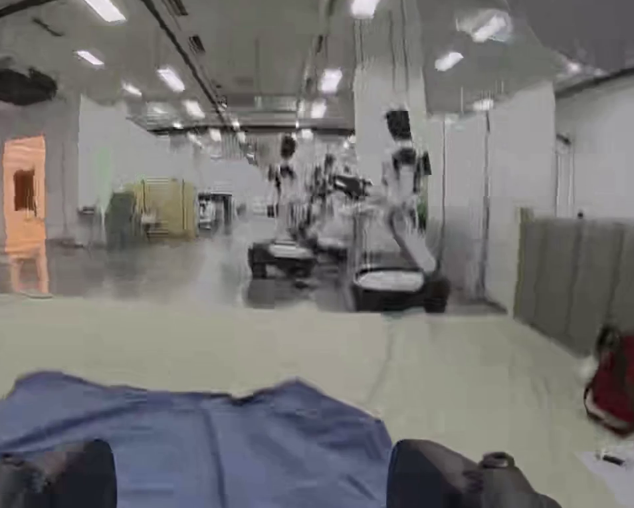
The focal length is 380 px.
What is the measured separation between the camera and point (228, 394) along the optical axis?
22.83 inches

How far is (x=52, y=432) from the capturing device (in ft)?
1.322

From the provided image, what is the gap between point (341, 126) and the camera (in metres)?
8.300

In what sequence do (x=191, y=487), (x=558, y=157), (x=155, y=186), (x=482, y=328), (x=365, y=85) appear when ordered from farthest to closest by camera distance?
(x=155, y=186)
(x=365, y=85)
(x=558, y=157)
(x=482, y=328)
(x=191, y=487)

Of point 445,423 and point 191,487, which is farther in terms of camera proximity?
point 445,423

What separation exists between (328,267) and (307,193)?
1268 mm

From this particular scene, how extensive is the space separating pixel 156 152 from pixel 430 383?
802.3cm

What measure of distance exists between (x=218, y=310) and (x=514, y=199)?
2.729m

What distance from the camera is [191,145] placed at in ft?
24.677

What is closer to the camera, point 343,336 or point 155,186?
point 343,336

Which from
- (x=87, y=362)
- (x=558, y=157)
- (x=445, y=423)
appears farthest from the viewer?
(x=558, y=157)

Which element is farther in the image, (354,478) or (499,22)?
(499,22)

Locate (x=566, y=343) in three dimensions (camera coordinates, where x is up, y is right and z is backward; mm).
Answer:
(-231, 713, -908)

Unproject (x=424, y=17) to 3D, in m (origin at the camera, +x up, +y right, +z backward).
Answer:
(4.795, 2.363, -6.659)

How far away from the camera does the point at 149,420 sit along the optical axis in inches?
19.07

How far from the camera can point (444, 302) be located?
2.681 meters

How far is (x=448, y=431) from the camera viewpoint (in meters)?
0.536

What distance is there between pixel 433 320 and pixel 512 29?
8365 mm

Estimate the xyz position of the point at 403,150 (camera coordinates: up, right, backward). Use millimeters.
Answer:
(723, 616, -2575)

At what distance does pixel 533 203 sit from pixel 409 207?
3.395 ft

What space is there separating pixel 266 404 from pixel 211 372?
0.202 meters

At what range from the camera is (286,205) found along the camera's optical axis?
4043 mm

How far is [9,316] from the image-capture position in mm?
894
